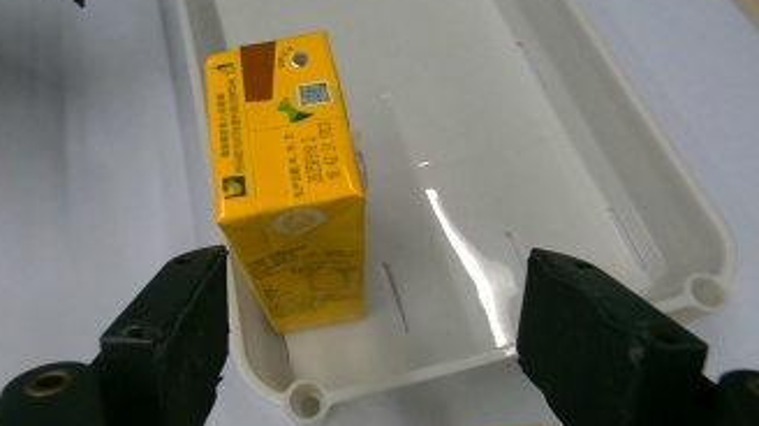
How far away from the viewer does the white tray sit? Roughly is fine.
11 inches

Would the yellow drink carton make it through a 4 inches-wide passage? Reply YES or NO.
YES

How far is the yellow drink carton near column 283, row 158 located from the white tray near column 521, row 158? Roughly is fine.
7 inches

Distance of the yellow drink carton from the lens? Roughly is fine.
6 inches

